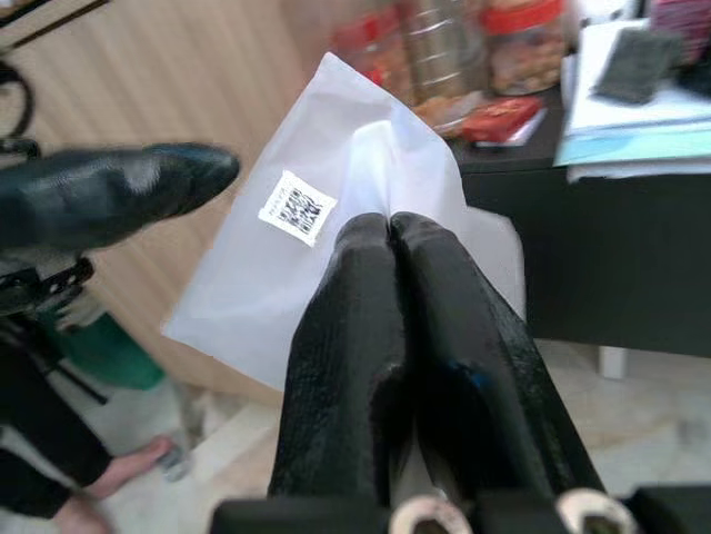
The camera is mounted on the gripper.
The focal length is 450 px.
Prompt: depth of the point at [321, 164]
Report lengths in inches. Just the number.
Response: 4.6

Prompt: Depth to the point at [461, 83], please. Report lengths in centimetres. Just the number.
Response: 62.2

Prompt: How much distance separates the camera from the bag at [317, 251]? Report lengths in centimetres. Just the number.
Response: 10.9

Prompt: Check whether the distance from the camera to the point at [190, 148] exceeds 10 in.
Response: no

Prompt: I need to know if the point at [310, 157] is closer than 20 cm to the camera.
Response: yes

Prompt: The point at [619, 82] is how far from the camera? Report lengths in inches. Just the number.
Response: 19.8

